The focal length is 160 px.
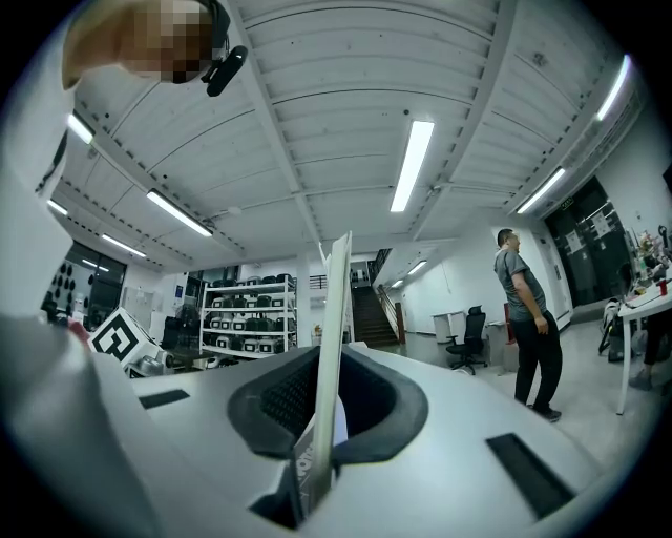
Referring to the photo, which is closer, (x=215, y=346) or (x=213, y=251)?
(x=215, y=346)

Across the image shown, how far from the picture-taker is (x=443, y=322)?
11.055 ft

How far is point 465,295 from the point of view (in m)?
2.94

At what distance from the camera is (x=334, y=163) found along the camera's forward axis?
67.87 inches

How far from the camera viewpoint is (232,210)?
6.371ft

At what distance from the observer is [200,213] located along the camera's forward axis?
86.77 inches

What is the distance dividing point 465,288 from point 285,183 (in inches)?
160.49

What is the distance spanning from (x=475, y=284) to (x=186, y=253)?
702.0cm

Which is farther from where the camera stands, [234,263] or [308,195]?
[234,263]

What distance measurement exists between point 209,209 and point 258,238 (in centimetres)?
115.7

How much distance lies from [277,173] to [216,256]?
10.463ft

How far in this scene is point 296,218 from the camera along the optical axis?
268.2 centimetres

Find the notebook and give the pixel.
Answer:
[334, 337]

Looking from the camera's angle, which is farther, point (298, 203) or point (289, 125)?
point (298, 203)

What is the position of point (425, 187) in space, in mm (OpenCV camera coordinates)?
(1404, -1208, 2079)

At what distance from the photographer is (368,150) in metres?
1.57

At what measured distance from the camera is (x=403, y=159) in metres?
1.25

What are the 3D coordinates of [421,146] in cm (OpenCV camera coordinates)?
(77.5, -106.0, 109.7)
